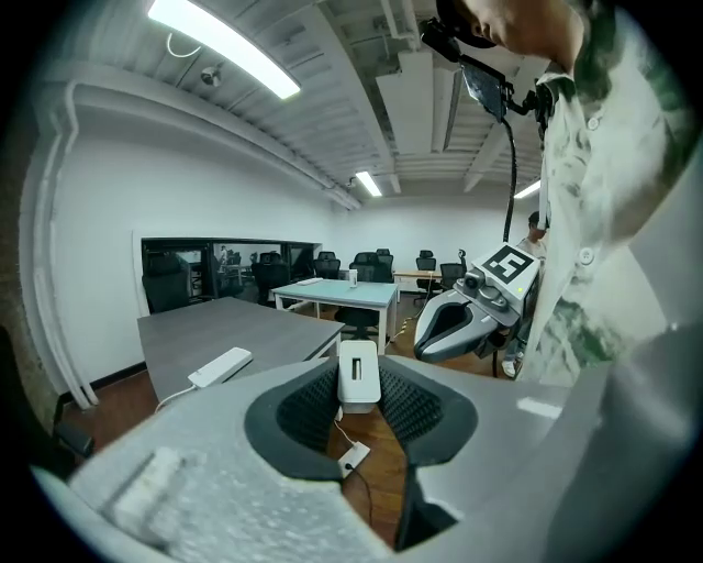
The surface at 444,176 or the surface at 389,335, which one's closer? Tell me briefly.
The surface at 389,335 is nearer.
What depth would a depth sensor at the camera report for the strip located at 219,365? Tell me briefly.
0.39 meters, roughly.
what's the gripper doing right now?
holding a small white device
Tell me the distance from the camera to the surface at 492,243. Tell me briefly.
The depth is 3.02 meters.
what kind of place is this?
an office or meeting room
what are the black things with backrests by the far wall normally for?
They're office chairs, used for sitting at a desk or table.
